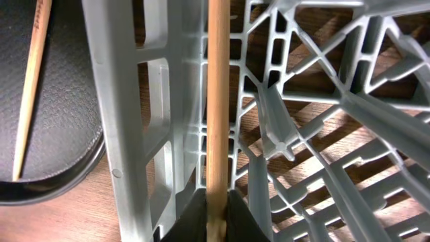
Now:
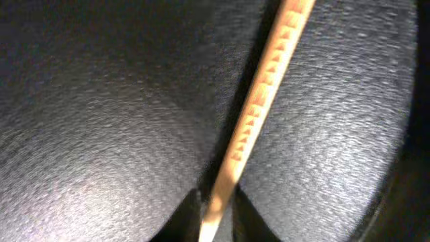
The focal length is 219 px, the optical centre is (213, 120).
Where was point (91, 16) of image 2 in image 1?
out of view
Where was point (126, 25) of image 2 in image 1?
out of view
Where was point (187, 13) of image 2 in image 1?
out of view
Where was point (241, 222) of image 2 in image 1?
on the gripper
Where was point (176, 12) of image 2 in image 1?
out of view
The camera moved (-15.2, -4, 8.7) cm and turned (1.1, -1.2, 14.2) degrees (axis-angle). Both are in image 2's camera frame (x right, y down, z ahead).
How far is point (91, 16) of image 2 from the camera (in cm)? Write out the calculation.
Match in image 1: out of view, so can't triangulate
Depth ≈ 7.3 cm
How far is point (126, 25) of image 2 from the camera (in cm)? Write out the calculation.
Match in image 1: out of view, so can't triangulate
Depth ≈ 7.3 cm
